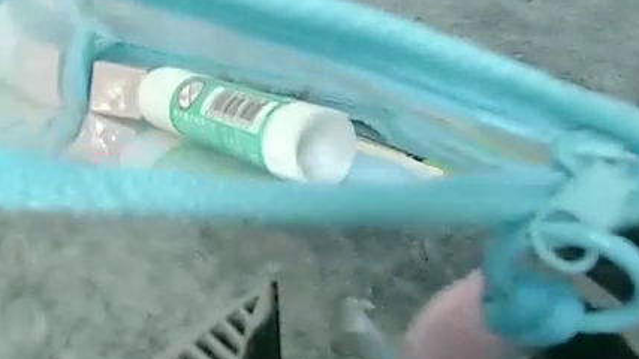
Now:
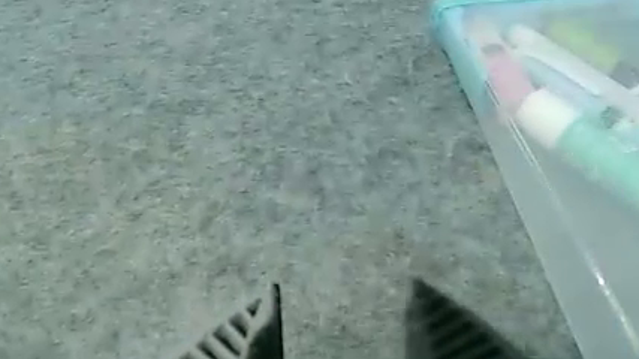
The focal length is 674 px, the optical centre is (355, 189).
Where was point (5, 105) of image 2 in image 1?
out of view
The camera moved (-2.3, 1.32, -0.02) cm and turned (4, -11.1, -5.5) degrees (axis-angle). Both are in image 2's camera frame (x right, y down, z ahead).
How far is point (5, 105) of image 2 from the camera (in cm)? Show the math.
Same point in image 1: out of view, so can't triangulate
Depth ~ 30.8 cm
